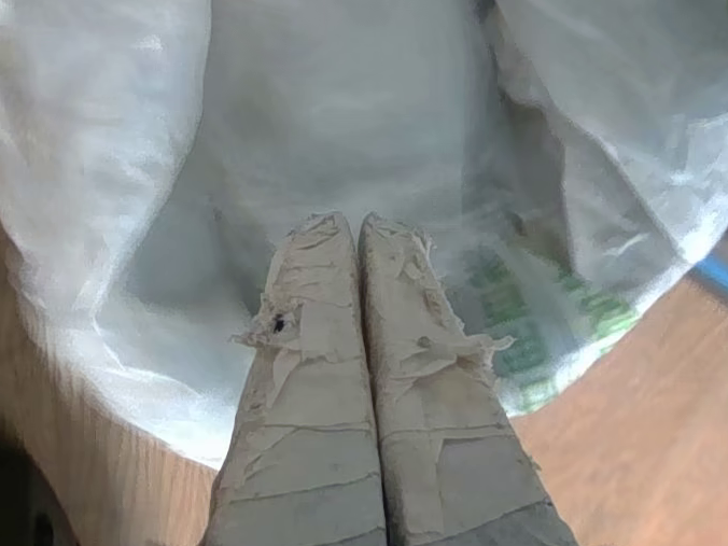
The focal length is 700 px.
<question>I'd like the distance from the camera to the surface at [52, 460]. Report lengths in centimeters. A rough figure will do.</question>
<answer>58 centimeters</answer>
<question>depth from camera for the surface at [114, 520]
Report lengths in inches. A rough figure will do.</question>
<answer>26 inches</answer>
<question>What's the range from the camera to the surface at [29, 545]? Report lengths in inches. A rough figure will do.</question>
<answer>16 inches</answer>
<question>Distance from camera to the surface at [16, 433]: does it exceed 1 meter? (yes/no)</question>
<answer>No</answer>
